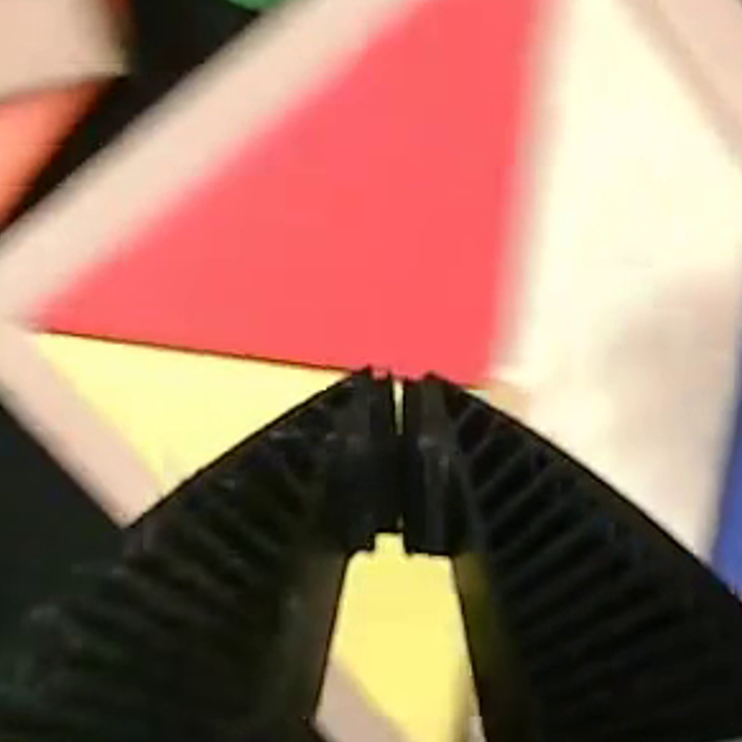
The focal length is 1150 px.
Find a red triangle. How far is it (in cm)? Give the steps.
Location: (345, 243)
Endpoints: (286, 117), (488, 364)
Apparent size = √((488 − 286)² + (364 − 117)²) = 319 px
True size ≈ 4.8 cm
Depth = focal length × true size ÷ apparent size = 1150 × 4.8 ÷ 319 = 17.3 cm
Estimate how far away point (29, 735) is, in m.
0.08
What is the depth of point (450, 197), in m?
0.17
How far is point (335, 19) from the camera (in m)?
0.16
